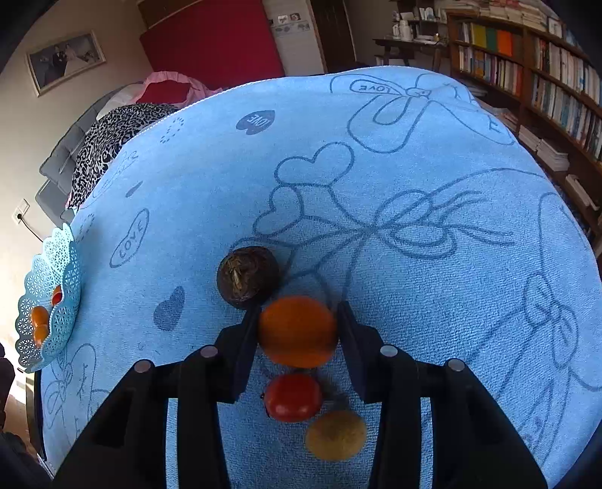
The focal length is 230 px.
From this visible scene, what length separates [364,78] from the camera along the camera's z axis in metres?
0.31

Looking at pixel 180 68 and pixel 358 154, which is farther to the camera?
pixel 180 68

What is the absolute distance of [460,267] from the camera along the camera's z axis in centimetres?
12.1

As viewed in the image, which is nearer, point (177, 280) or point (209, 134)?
point (177, 280)

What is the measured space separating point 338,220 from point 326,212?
0.01 metres

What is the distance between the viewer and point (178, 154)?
0.30 meters

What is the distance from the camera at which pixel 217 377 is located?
0.216ft

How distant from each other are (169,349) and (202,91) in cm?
226.1

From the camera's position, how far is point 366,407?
9.2 cm

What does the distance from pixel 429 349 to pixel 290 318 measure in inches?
3.02

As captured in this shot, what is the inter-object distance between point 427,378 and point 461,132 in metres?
0.26

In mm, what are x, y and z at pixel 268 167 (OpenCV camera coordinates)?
(-30, -80, 219)

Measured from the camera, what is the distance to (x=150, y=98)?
1.29 m

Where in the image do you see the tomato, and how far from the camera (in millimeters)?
(293, 397), 88 millimeters

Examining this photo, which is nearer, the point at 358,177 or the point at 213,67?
the point at 358,177

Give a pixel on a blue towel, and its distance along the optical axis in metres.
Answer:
[414,187], 0.165 metres

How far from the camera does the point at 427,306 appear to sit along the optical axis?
4.50 inches

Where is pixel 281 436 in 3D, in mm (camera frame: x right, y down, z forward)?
(-9, 99, 91)

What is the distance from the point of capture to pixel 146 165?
32.4cm

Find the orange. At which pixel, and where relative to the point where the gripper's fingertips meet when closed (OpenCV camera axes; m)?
(297, 330), offset (-0.002, -0.001, -0.035)
